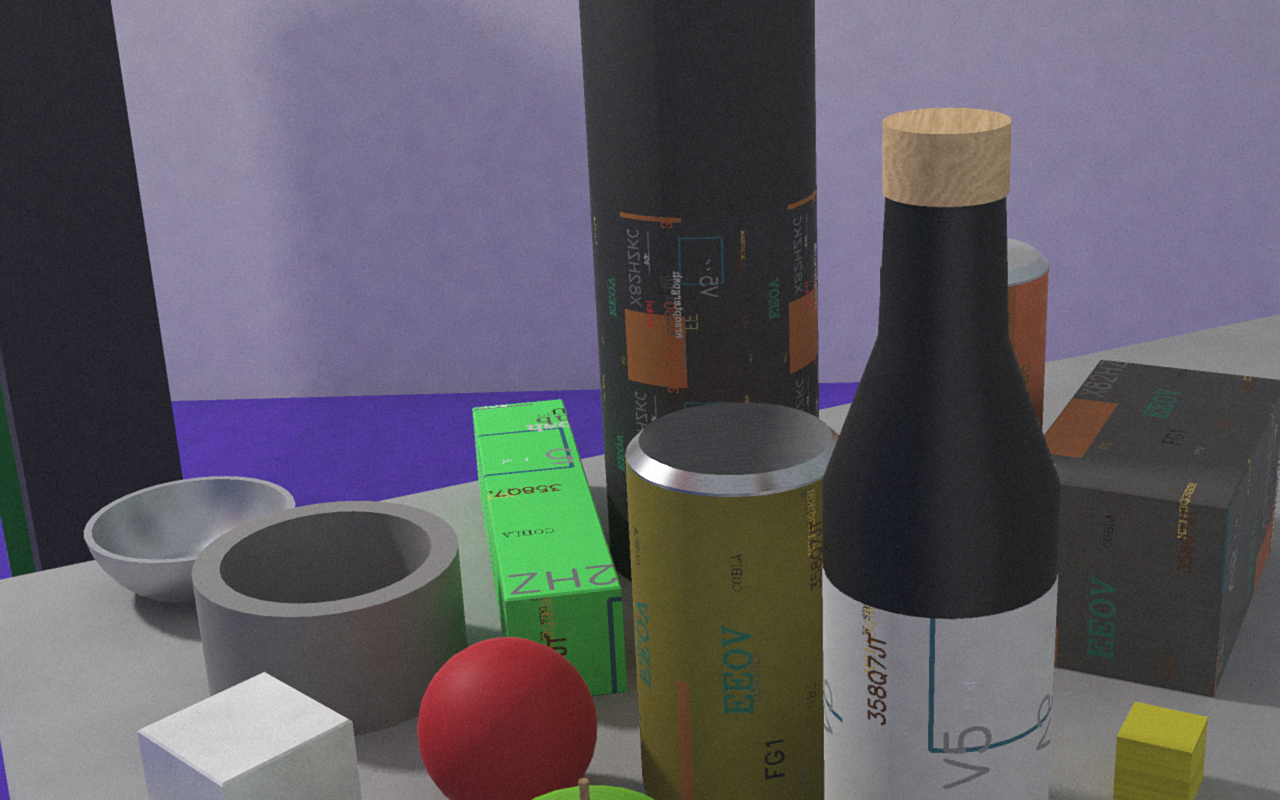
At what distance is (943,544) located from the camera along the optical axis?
0.415m

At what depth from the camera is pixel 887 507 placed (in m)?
0.418

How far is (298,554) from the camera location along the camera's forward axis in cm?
66.5

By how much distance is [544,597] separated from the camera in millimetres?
602

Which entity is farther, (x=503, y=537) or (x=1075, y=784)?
(x=503, y=537)

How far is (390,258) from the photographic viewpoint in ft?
11.489

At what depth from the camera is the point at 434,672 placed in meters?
0.614

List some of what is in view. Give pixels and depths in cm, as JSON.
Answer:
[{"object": "cube", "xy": [1159, 754], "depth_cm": 53.3}, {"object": "bottle", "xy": [941, 500], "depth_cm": 41.3}]

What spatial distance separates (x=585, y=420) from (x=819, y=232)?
596 millimetres

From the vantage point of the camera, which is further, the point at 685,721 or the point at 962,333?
the point at 685,721

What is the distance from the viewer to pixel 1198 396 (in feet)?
2.190

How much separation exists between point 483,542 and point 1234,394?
31.2cm

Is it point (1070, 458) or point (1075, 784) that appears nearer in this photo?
point (1075, 784)

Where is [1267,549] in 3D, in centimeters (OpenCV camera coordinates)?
(25.0, 6.0, 69.1)

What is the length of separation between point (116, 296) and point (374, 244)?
174.0cm

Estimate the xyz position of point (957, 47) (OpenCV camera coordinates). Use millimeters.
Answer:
(605, -672, 3303)

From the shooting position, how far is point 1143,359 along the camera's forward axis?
3.018 ft

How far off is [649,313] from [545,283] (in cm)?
286.9
